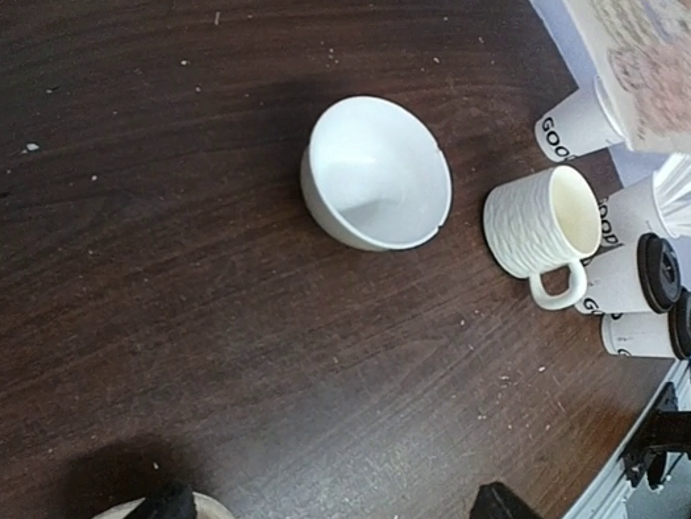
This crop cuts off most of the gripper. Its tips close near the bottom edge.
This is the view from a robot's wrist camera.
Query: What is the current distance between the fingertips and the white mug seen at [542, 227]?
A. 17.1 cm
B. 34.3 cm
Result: B
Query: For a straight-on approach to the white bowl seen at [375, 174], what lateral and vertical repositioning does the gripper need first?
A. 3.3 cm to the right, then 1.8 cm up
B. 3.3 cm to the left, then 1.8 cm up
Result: A
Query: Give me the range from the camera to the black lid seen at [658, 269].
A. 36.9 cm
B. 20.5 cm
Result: A
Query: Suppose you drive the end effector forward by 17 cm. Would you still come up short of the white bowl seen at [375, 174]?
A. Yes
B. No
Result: A
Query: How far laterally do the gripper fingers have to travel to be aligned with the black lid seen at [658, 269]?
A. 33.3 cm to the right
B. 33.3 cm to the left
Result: A
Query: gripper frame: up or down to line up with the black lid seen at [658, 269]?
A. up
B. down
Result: B
